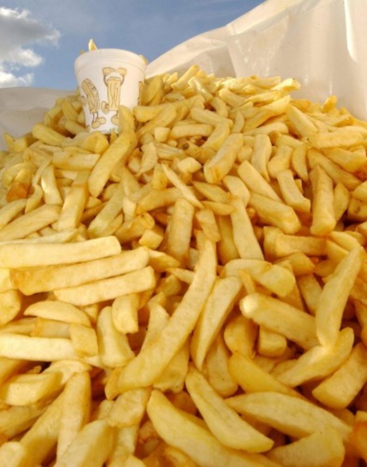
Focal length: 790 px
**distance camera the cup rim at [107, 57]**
around 1.027 meters

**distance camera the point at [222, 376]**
around 0.746 meters

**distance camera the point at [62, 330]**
around 0.785 meters

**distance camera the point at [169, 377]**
around 0.740 meters

